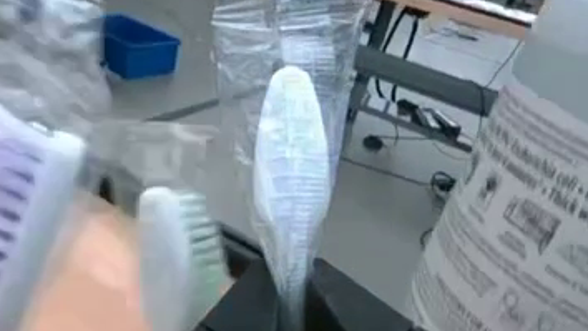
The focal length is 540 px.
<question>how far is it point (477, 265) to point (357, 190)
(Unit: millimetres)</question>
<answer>2336mm</answer>
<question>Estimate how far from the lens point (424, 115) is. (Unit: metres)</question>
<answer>2.788m</answer>
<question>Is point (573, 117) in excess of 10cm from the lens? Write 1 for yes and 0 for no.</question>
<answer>1</answer>
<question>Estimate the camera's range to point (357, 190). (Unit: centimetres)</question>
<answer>248.6cm</answer>
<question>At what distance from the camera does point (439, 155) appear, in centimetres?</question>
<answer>315.7cm</answer>
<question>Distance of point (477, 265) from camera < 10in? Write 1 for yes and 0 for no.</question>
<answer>1</answer>
